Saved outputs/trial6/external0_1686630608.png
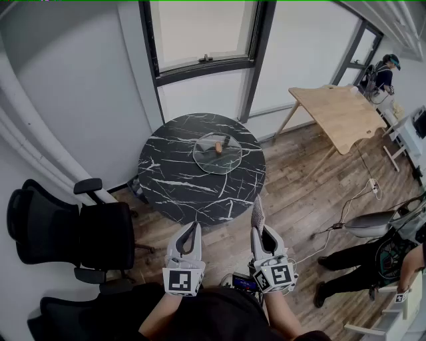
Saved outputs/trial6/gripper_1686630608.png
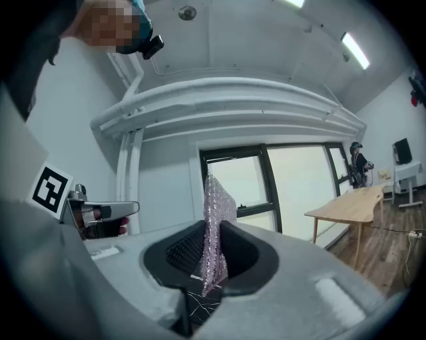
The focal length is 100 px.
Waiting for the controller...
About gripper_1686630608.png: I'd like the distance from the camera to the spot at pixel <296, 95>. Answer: Somewhere near 72.4 cm.
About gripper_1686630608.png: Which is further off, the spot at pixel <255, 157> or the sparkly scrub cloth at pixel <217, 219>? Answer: The spot at pixel <255, 157> sits farther back.
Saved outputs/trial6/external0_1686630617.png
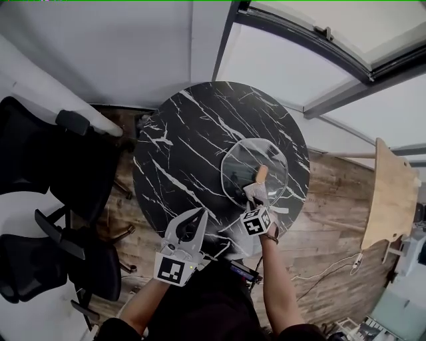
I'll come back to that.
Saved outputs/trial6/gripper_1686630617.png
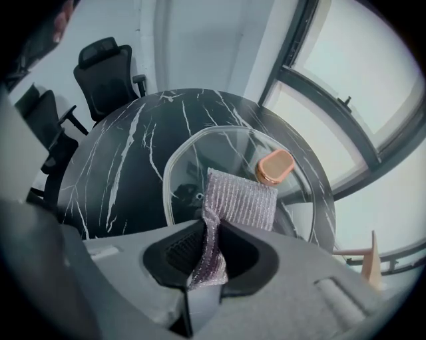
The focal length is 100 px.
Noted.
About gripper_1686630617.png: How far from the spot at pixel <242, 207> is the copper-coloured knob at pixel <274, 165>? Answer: I get 6.3 cm.
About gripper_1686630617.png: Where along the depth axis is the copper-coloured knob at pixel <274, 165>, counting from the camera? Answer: I'd say 11.1 cm.
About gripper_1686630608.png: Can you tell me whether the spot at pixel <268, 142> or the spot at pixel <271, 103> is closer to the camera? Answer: The spot at pixel <271, 103>, I think.
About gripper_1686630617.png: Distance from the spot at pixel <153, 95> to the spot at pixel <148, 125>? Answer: Approximately 24.2 cm.
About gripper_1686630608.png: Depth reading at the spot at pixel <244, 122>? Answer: The depth is 120.1 cm.
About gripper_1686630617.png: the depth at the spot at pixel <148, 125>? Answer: It's 21.9 cm away.
